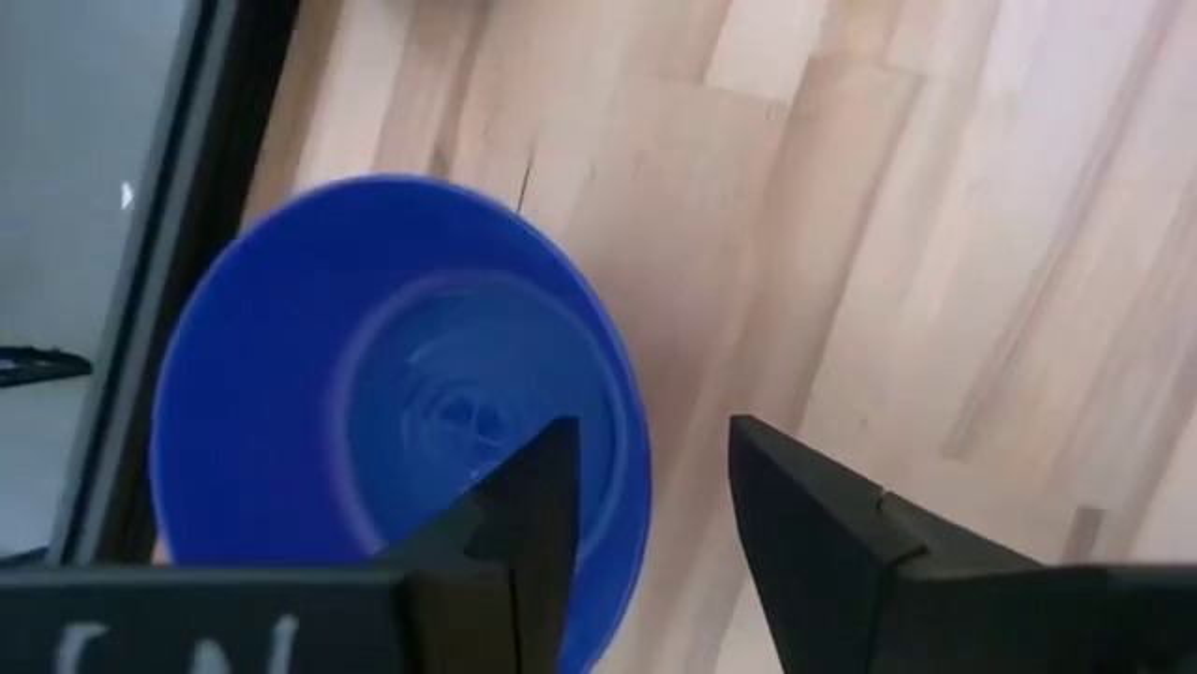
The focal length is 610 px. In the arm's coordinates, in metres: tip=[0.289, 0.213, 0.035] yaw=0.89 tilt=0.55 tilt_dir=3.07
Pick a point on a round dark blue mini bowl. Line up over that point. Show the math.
Round dark blue mini bowl: pixel (403, 424)
Where the gripper would land: (699, 435)
Gap right in the image ~ -0.076 m
Gap up in the image ~ 0.002 m
Image right, in the arm's axes = (cos(yaw), sin(yaw)) = (cos(0.89), sin(0.89)) = (0.629, 0.777)
Image up, in the arm's axes = (-sin(yaw), cos(yaw)) = (-0.777, 0.629)
Move = gap right * image right + gap up * image up = -0.076 * (0.629, 0.777) + 0.002 * (-0.777, 0.629) = (-0.049, -0.058) m
Goal = tip + move = (0.289, 0.213) + (-0.049, -0.058) = (0.240, 0.155) m
Length of the move = sqrt((-0.049)**2 + (-0.058)**2) = 0.076 m
Lined up already (within 0.02 m)? 0.076 >= 0.02, so no
